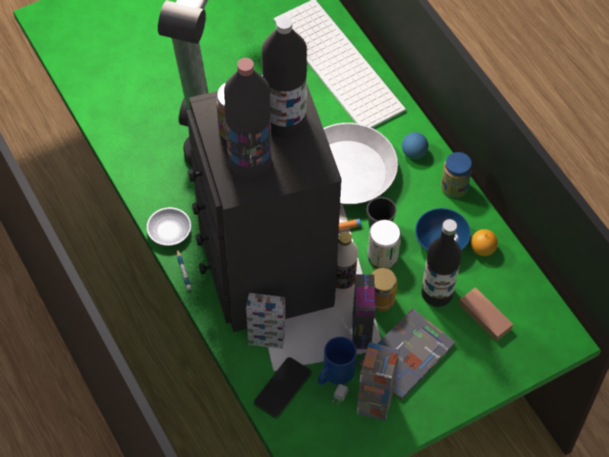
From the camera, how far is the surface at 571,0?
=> Approx. 4.56 meters.
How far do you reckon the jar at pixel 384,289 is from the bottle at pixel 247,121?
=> Approx. 0.69 meters.
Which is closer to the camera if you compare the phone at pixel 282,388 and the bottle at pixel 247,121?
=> The bottle.
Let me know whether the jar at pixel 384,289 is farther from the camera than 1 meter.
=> Yes.
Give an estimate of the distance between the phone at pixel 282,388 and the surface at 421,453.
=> Approx. 0.75 meters.
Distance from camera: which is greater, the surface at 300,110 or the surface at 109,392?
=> The surface at 109,392.
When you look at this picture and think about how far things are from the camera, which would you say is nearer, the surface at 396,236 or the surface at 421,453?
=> The surface at 396,236.
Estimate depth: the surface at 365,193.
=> Approx. 3.39 meters.
